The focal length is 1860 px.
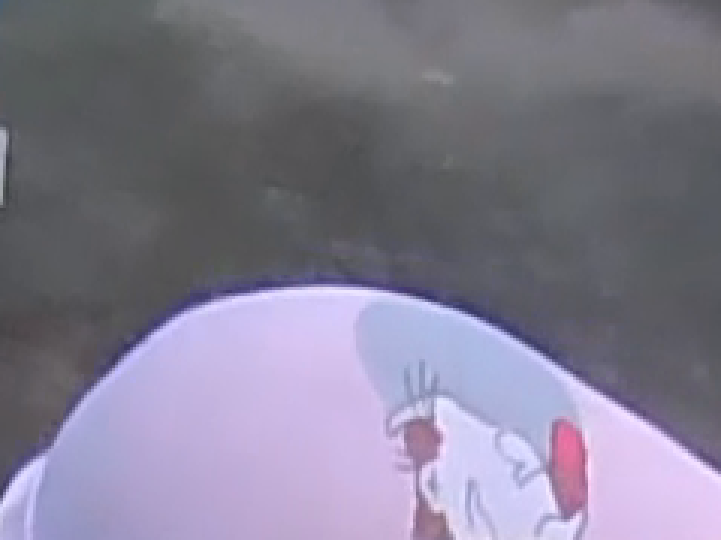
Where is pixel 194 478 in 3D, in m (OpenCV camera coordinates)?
(-0.035, 0.043, 0.390)

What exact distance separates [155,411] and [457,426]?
6.7 centimetres

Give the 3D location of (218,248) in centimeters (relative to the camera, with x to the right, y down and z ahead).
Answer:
(-9.9, -1.5, 129.8)

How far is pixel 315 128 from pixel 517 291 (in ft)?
0.704

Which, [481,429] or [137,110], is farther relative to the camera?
[137,110]

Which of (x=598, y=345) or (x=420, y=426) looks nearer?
(x=420, y=426)

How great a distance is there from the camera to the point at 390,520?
0.377 meters

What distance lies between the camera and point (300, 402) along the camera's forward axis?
0.395 m

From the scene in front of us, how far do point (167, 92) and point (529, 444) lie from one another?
998 millimetres

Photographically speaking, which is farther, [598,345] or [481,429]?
[598,345]

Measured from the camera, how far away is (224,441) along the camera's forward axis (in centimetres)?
39.5

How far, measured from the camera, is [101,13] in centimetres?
136.4

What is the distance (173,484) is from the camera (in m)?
0.391

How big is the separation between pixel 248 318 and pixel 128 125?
91.8cm

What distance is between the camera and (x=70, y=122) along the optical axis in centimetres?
128.0

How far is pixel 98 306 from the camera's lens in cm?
121.6

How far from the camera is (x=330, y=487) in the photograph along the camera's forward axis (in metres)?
0.381

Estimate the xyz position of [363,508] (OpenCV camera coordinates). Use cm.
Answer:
(0.0, 4.8, 37.8)

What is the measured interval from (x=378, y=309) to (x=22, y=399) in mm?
721

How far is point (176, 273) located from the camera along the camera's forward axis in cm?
126.8

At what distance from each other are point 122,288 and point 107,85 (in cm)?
17.5
